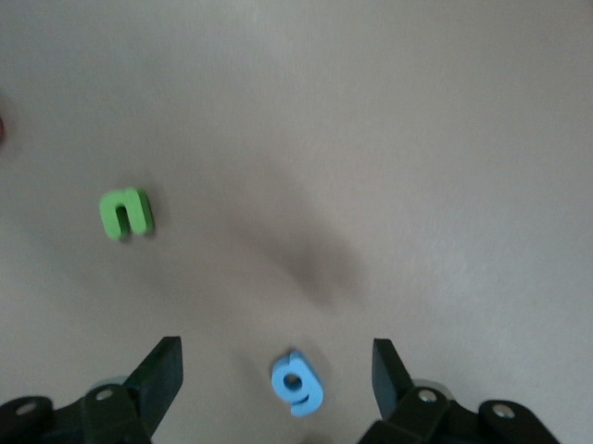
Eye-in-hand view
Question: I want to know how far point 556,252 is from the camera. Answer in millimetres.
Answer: Approximately 187 mm.

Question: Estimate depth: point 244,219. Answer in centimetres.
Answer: Approximately 19.2 cm.

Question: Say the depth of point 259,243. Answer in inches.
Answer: Approximately 7.6 in.

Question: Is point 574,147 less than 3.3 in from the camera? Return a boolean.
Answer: False

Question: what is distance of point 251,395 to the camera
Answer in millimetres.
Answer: Approximately 209 mm.

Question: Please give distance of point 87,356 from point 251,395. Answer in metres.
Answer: Approximately 0.099 m.

